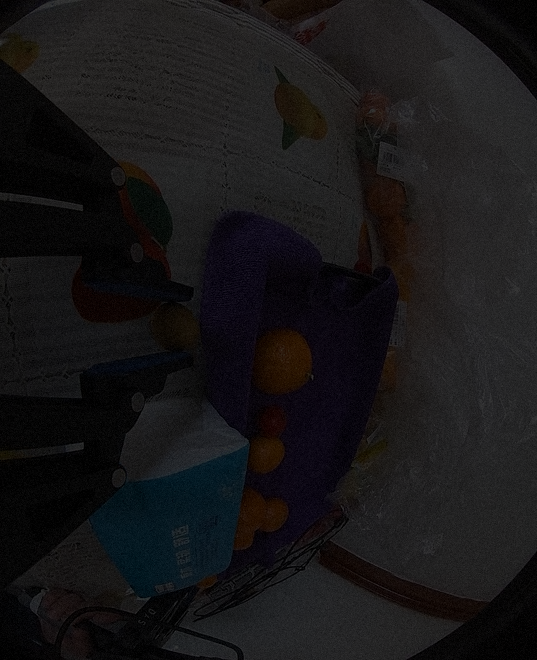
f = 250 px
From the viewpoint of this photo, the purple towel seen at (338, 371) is 259 mm away.
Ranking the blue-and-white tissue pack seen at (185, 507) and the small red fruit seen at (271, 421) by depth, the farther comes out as the small red fruit.
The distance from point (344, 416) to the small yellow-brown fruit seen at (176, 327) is 259 mm.
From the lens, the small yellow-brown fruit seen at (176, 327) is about 110 mm away.
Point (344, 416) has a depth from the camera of 288 mm.
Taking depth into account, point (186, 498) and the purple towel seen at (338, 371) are 210 mm apart.
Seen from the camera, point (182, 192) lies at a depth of 120 mm.
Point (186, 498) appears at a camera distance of 90 mm.
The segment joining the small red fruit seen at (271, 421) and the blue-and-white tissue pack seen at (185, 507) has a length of 99 mm.
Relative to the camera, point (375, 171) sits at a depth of 196 mm.
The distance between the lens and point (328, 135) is 179 mm.
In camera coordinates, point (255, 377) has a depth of 152 mm.
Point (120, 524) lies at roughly 72 mm from the camera.
